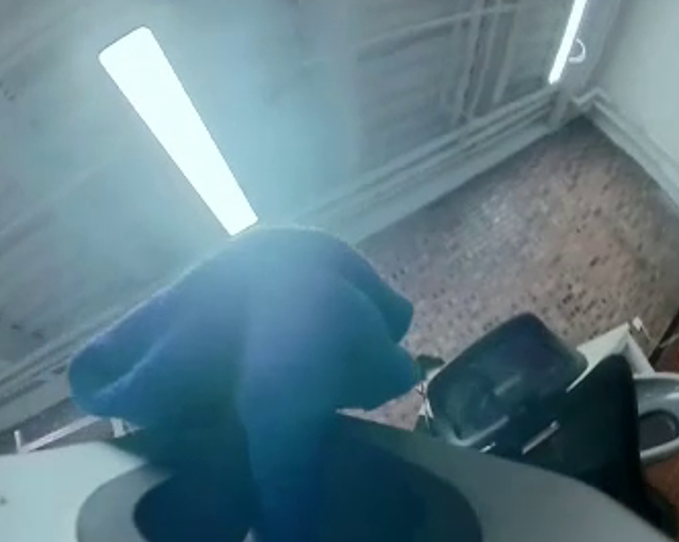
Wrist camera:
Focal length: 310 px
pixel <459, 91> depth value = 2.28 metres
pixel <31, 344> observed depth = 1.95 metres
depth of pixel <342, 146> = 2.05 metres
proximity winner pixel <559, 399> vs pixel <418, 78> = Pixel <559, 399>
pixel <557, 275> depth estimate = 2.38 metres
